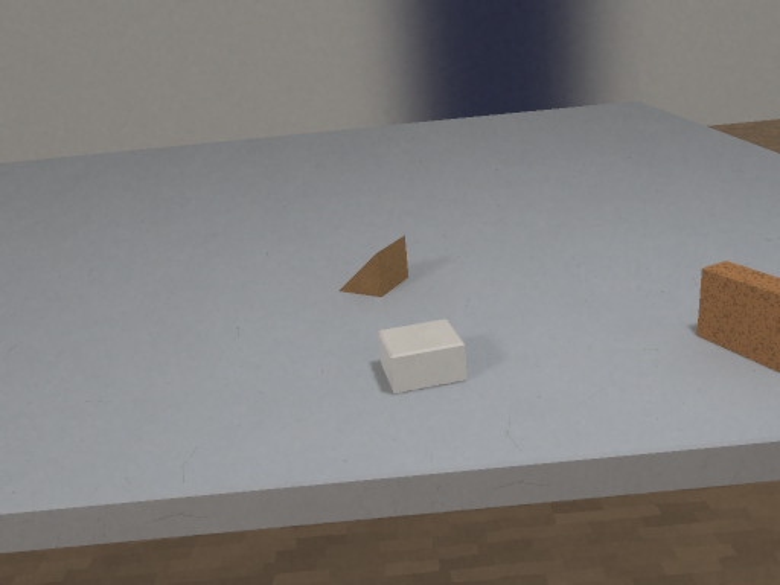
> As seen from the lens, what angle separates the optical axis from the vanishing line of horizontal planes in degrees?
22 degrees.
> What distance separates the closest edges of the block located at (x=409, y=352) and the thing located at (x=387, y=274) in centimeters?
12.5 cm.
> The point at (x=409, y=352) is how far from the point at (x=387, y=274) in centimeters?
17.7 cm.
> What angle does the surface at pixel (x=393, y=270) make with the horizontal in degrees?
90 degrees.
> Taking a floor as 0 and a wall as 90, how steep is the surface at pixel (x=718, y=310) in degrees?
90 degrees.
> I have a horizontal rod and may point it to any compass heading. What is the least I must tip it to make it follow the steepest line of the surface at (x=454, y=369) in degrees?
90 degrees.
